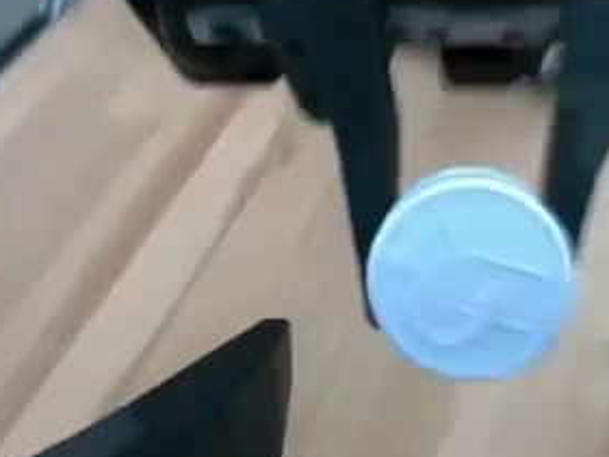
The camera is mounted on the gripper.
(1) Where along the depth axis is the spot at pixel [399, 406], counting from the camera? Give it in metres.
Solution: 0.426
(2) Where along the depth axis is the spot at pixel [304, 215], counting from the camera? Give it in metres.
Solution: 0.499
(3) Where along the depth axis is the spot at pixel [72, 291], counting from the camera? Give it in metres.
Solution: 0.472
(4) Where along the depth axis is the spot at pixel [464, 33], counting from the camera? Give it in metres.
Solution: 0.181
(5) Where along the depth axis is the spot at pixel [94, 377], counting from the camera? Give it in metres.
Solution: 0.441
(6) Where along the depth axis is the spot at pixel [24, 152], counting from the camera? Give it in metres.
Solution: 0.531
